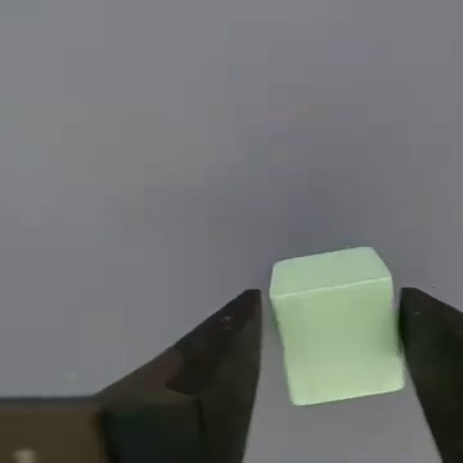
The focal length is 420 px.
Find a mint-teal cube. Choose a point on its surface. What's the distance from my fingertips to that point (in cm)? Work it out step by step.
Where the fingertips would meet: pixel (330, 308), depth ≈ 11.0 cm
Mint-teal cube: pixel (336, 326), depth ≈ 9.8 cm
Ahead = object depth - fingertip depth = 9.8 - 11.0 = -1.2 cm
Right of the fingertips ≈ 0.0 cm
Down from the fingertips ≈ 0.2 cm
Straight-line distance = √(ahead² + right² + down²) = √((-1.2)² + 0.0² + 0.2²) = 1.2 cm
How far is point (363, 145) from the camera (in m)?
0.128
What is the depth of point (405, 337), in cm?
9.8
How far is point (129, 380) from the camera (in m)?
0.061
